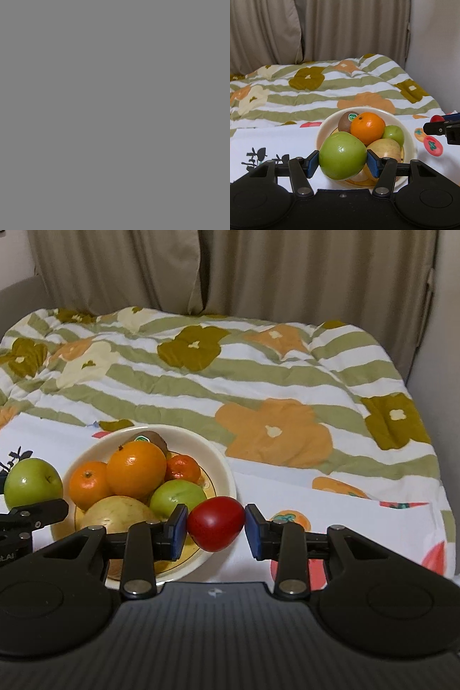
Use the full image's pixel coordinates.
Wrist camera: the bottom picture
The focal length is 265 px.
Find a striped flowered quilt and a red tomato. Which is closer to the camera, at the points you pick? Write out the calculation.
Striped flowered quilt: at (245, 371), depth ~ 71.2 cm
Red tomato: at (216, 529), depth ~ 12.5 cm
Compare the depths: 12.5 < 71.2
Answer: red tomato
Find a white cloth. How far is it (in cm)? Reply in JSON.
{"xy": [334, 513], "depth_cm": 26.0}
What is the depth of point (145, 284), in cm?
110.7
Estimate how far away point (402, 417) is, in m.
0.568
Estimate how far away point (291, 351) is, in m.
0.858
